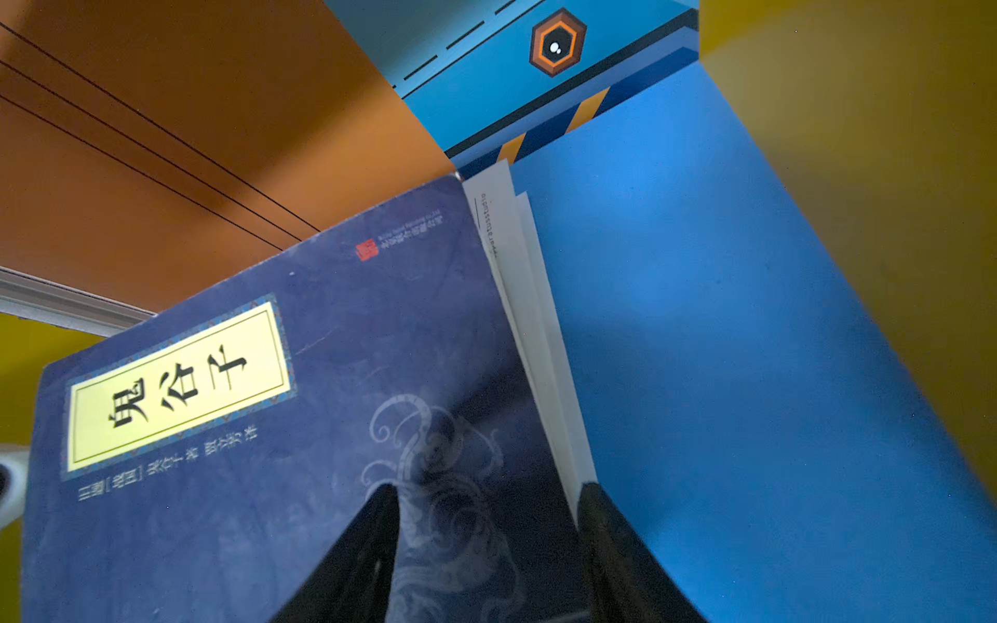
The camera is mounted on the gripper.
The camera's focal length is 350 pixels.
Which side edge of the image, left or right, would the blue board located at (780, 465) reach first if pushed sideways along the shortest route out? Right
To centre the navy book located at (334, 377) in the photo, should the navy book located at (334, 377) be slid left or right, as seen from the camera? Right
